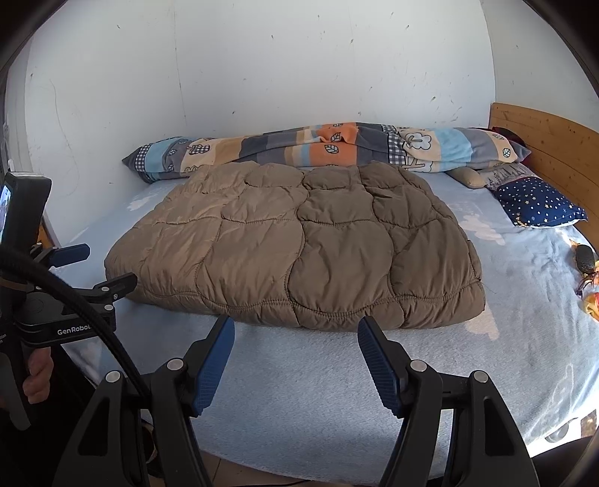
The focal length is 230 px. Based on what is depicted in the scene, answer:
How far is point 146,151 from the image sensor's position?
84.4 cm

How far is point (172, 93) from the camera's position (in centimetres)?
102.2

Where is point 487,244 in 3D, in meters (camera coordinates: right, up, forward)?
(0.384, 0.026, 0.340)

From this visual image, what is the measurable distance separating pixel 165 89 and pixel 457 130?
61.02 inches

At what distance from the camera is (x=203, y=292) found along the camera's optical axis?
0.737 feet

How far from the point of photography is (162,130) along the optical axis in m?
1.04

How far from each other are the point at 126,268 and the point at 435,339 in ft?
1.33

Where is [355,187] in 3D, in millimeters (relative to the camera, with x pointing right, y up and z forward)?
(82, 97, 302)

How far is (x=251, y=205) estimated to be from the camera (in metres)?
0.27

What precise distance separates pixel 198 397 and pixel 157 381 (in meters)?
0.02

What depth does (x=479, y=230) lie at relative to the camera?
1.257ft

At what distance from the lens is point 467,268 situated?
185 millimetres

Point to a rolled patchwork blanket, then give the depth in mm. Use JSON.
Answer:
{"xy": [337, 148], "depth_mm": 755}

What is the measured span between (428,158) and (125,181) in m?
1.32

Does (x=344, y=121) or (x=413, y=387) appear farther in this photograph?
(x=344, y=121)

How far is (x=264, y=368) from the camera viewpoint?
0.742 feet

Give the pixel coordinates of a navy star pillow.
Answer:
(539, 202)

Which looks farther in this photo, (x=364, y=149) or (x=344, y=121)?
(x=344, y=121)
